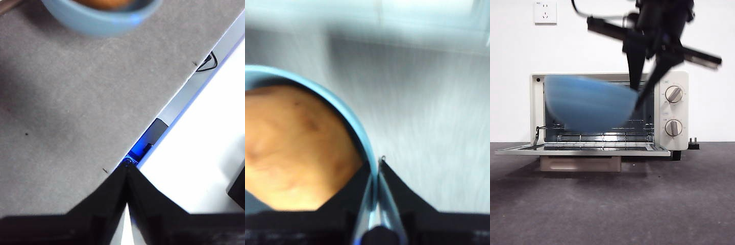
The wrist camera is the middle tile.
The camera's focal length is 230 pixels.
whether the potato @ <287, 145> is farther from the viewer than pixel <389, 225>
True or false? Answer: true
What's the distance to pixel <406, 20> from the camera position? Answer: 203 mm
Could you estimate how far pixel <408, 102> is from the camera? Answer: 226 mm
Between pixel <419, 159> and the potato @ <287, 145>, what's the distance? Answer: 157 mm
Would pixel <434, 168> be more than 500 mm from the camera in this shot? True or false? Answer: false
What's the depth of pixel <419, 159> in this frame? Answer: 240 mm
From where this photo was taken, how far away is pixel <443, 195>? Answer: 244 mm
